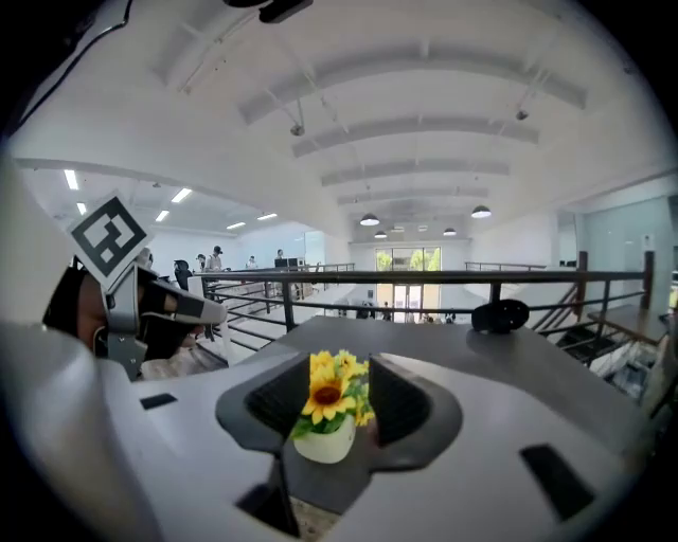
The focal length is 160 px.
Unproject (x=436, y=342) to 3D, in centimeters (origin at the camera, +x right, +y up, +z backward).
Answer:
(41.4, -30.3, -60.4)

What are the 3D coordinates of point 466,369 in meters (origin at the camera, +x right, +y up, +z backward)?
(0.399, -0.311, -0.387)

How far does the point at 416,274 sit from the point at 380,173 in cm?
404.0

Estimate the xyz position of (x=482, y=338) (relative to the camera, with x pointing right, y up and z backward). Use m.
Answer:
(0.636, -0.296, -0.554)

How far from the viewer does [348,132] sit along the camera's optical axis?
2.612 m

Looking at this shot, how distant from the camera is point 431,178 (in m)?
3.820

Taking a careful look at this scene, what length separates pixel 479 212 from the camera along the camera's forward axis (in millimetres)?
3144

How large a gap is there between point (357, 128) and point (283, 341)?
3.731 m

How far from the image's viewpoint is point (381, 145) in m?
2.970

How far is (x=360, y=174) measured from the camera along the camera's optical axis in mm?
3944

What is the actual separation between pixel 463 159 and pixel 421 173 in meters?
1.186

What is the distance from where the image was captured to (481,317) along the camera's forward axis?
2.076 feet

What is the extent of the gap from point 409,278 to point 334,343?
0.552 m

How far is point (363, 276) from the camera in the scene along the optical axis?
98.5 centimetres

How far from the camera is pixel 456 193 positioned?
13.646 ft

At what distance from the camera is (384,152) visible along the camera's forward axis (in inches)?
126.59
